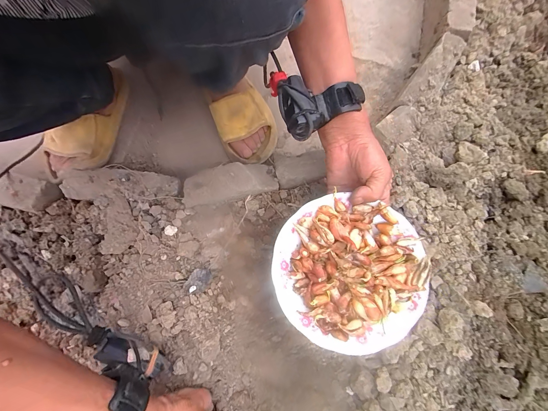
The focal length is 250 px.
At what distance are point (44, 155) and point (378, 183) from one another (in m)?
0.528

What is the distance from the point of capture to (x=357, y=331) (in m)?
0.264

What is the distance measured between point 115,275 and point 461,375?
0.500 metres

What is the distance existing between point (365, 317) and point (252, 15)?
287 millimetres

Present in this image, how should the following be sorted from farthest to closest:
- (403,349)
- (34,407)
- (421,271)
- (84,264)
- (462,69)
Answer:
1. (462,69)
2. (84,264)
3. (403,349)
4. (421,271)
5. (34,407)

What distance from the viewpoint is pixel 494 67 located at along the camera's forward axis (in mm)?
455

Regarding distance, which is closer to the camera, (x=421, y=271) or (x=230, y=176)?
(x=421, y=271)

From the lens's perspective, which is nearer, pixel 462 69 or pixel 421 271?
pixel 421 271

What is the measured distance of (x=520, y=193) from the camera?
1.237 ft

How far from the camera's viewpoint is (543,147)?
423 mm

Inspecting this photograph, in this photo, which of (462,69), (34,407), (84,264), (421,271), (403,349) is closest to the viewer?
(34,407)

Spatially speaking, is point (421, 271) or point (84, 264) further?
point (84, 264)

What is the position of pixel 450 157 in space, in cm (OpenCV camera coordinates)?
(29.6, -8.0, 41.4)

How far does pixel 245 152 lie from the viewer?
46.2 centimetres

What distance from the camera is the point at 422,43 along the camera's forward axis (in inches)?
21.41

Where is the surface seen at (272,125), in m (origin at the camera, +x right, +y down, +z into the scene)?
(-0.004, -0.150, 0.472)

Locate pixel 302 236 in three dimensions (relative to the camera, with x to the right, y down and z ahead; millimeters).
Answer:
(32, 36, 285)

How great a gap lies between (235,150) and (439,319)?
1.346 feet

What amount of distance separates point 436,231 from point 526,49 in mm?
458

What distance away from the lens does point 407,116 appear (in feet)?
1.391

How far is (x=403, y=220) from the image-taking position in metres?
0.295

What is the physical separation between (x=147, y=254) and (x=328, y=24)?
37.5 centimetres

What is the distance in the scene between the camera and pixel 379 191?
11.09 inches
